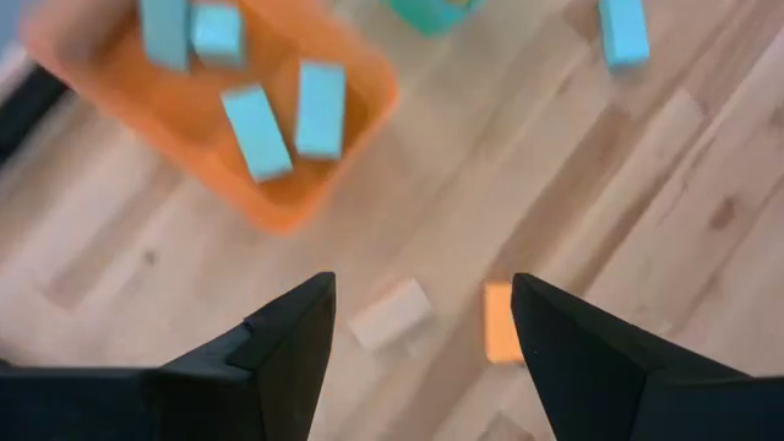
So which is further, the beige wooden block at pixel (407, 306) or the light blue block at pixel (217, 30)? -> The beige wooden block
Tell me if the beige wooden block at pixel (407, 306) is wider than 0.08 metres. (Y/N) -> N
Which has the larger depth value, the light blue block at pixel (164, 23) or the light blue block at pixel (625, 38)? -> The light blue block at pixel (625, 38)
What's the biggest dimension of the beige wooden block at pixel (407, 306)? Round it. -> Approximately 0.06 metres
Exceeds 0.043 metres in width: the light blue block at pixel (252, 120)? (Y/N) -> N
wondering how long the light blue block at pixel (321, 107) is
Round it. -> Approximately 0.06 metres
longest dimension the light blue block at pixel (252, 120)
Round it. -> Approximately 0.06 metres
